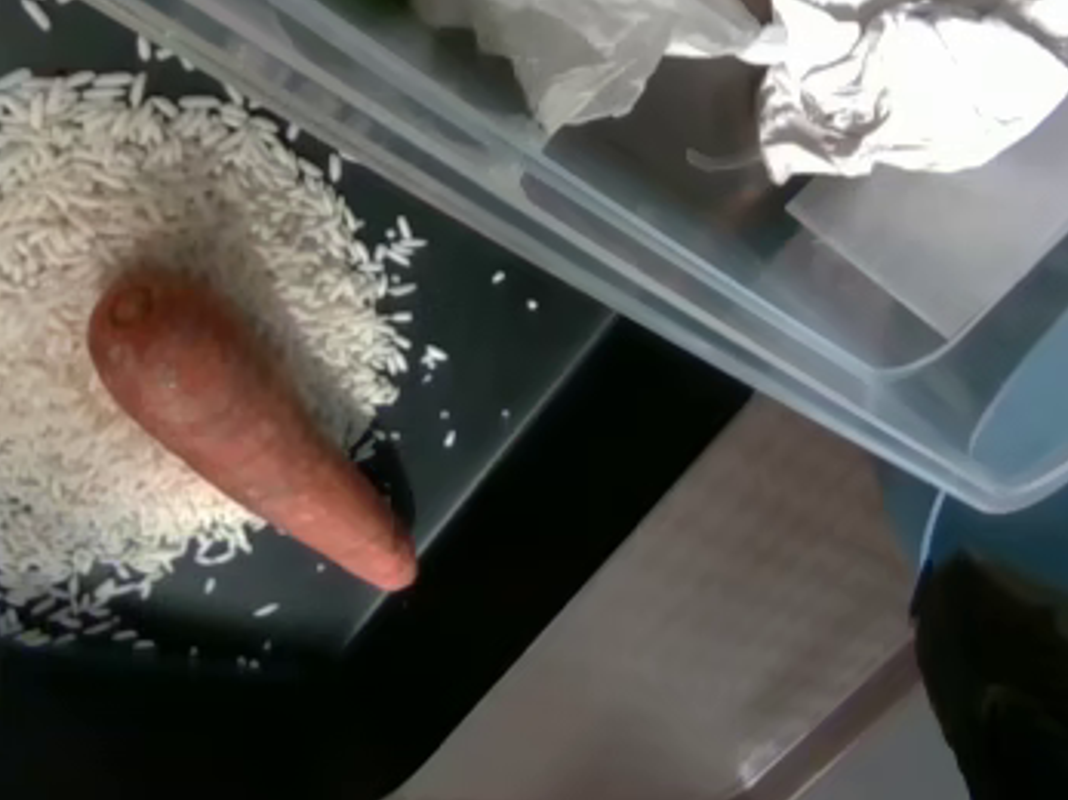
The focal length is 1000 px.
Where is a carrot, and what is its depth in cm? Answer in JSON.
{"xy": [250, 429], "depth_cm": 19.3}
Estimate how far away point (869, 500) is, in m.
0.37
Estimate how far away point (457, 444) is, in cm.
26.6
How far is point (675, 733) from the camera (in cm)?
41.8
